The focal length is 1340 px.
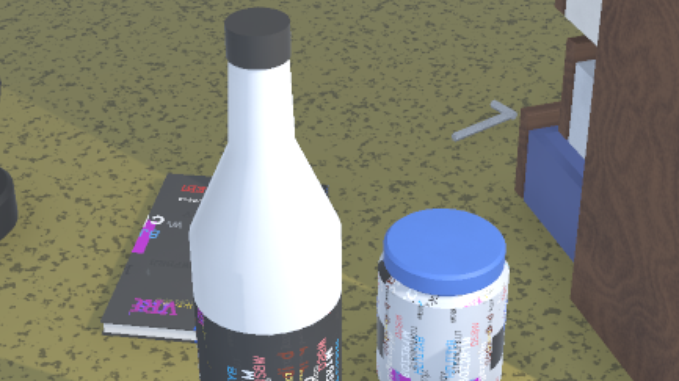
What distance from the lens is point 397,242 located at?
800mm

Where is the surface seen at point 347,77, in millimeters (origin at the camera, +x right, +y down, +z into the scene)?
(7, -100, 1191)

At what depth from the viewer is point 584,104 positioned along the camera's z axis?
0.883 metres

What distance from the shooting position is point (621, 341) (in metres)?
0.859

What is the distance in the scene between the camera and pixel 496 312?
0.798m

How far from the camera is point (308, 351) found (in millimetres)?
672

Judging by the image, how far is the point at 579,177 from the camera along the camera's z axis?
3.028ft

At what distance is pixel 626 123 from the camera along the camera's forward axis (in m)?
0.800

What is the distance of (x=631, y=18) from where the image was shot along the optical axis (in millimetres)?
771

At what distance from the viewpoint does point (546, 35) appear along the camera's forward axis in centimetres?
125.9

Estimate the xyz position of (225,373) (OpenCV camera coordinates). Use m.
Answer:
(-0.058, 0.092, 0.679)

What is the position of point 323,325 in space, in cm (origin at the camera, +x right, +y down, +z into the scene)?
(-0.8, 6.7, 67.1)
